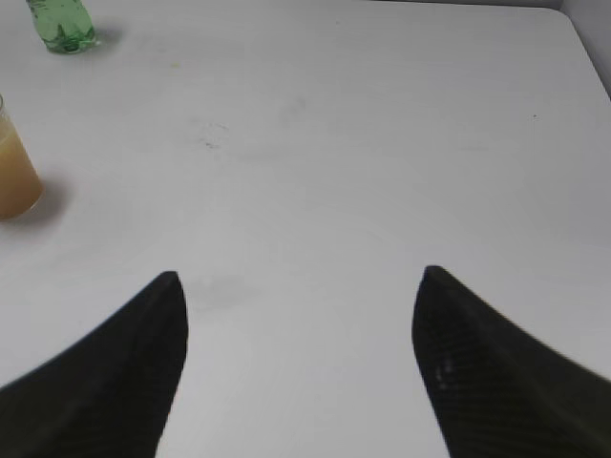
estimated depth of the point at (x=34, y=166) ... 17.5 in
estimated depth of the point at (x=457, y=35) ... 22.8 in
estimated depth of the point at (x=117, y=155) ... 17.8 in
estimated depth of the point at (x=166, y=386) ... 4.1 in
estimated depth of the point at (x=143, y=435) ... 3.6 in
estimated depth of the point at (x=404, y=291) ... 14.2 in
